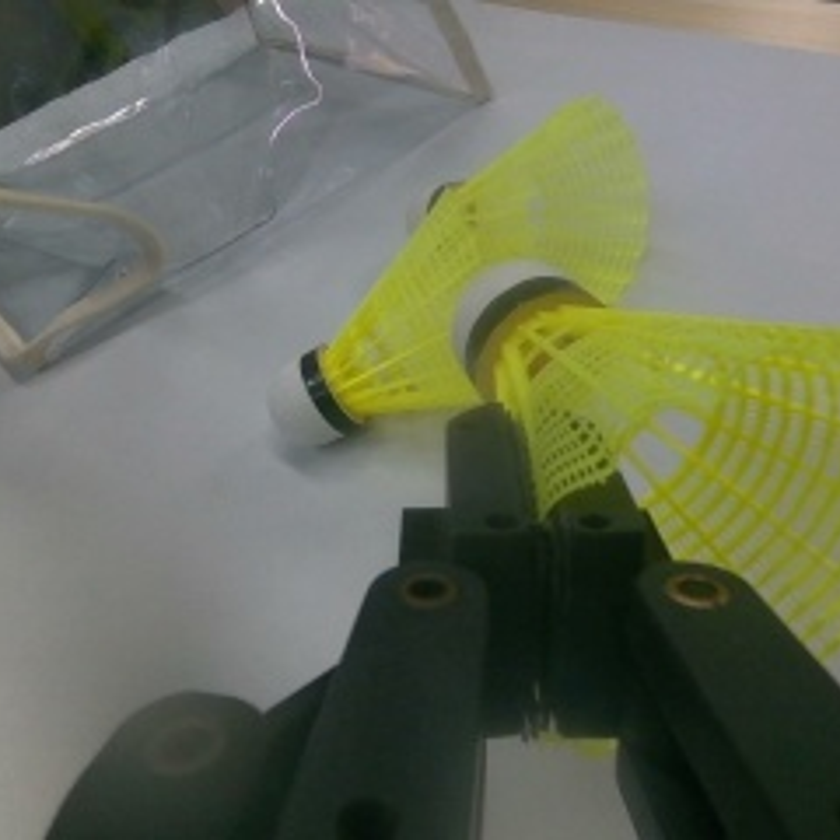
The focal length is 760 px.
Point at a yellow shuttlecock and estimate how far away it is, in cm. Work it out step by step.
Pixel: (547, 215)
Opposite edges: (278, 426), (643, 161)
Size in pixels = √((643 − 278)² + (426 − 161)²) = 451 px
Actual size ≈ 14.6 cm
Distance = focal length × actual size / size in pixels = 760 × 14.6 / 451 = 24.6 cm
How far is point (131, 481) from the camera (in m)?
0.237
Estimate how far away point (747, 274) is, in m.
0.244
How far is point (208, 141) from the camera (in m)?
0.396
